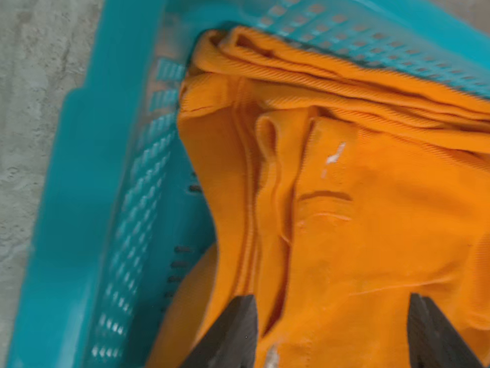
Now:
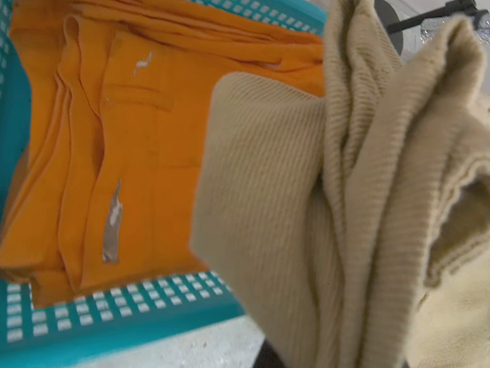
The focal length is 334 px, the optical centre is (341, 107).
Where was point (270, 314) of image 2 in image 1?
moved
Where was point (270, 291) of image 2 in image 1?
moved
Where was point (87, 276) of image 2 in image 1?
out of view
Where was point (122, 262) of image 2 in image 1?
out of view
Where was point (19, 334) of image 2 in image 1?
out of view
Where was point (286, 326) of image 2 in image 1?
moved
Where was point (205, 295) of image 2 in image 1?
out of view
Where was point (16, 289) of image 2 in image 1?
out of view
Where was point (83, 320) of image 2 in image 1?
out of view
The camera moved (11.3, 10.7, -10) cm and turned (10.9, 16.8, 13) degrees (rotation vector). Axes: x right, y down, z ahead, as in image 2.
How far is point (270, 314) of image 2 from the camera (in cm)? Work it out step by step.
Match in image 1: it moved, so can't triangulate
Depth by eye ≈ 7.1 cm
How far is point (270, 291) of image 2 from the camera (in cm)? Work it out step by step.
Match in image 1: it moved, so can't triangulate
Depth by eye ≈ 7.3 cm
